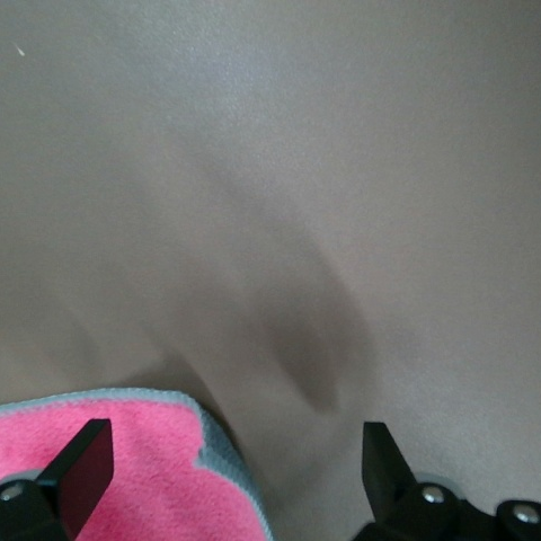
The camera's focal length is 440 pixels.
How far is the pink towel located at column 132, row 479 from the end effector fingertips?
1.9 inches
